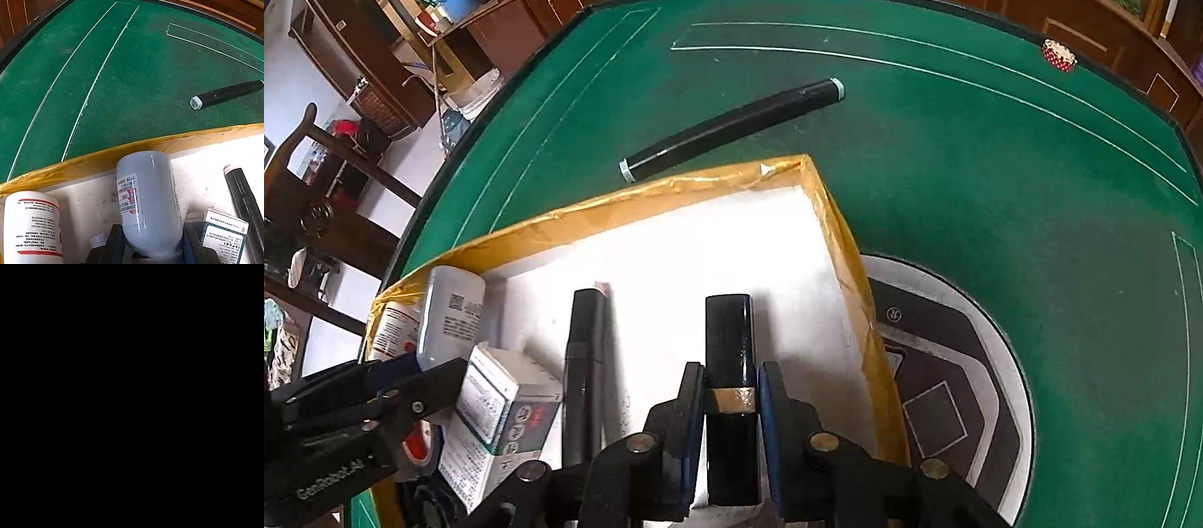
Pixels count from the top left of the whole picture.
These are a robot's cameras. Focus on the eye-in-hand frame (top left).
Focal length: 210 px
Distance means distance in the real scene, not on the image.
point-to-point distance pixel (232,68)–pixel (18,115) = 12 inches
distance camera to pixel (157,181) = 4 inches
pixel (68,14) z-depth = 12 inches
camera-to-pixel (232,68) distance = 11 inches
